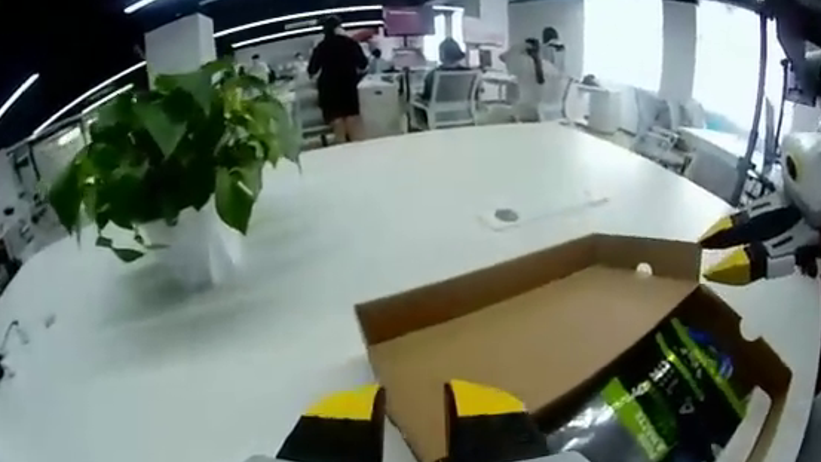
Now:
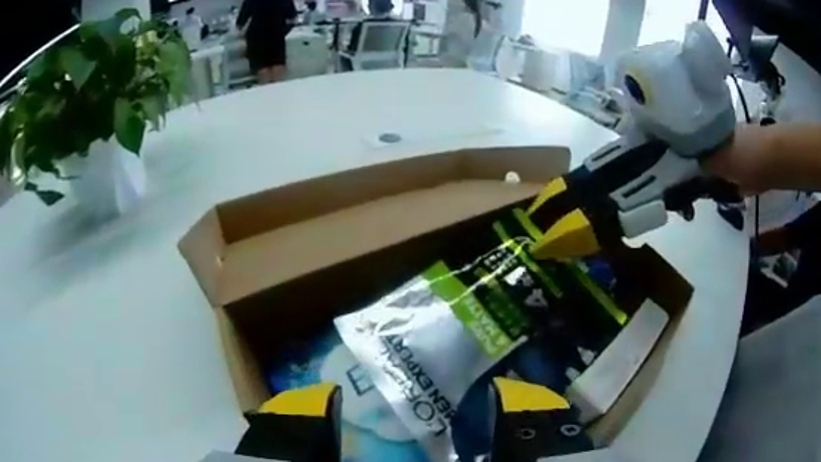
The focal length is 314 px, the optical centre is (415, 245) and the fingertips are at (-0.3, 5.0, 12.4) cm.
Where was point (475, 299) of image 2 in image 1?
[643, 413]
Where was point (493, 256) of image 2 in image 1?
[659, 371]
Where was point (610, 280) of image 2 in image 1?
[729, 369]
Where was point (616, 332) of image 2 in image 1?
[737, 424]
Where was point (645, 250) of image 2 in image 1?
[759, 343]
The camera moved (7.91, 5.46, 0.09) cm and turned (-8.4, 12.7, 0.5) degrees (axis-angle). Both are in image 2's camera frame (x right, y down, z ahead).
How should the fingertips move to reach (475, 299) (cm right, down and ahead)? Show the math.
In image 1: (643, 413)
Lens distortion: too large to triangulate
Estimated depth ≈ 19.1 cm
Right of the camera ≈ 3.8 cm
Down from the camera ≈ 3.4 cm
From the fingertips = (right, down, depth) − fingertips = (3.8, 3.4, 19.1) − (-0.3, 5.0, 12.4) = (4.1, -1.6, 6.7) cm
Between the fingers? no
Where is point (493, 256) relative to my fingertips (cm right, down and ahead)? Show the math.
In image 1: (659, 371)
Lens distortion: too large to triangulate
Estimated depth ≈ 20.9 cm
Right of the camera = (x − centre x) × depth ÷ focal length = (493 − 415) × 20.9 ÷ 314 = 5.2 cm
Down from the camera = (y − centre y) × depth ÷ focal length = (256 − 245) × 20.9 ÷ 314 = 0.7 cm
From the fingertips = (right, down, depth) − fingertips = (5.2, 0.7, 20.9) − (-0.3, 5.0, 12.4) = (5.5, -4.3, 8.5) cm
Between the fingers? no
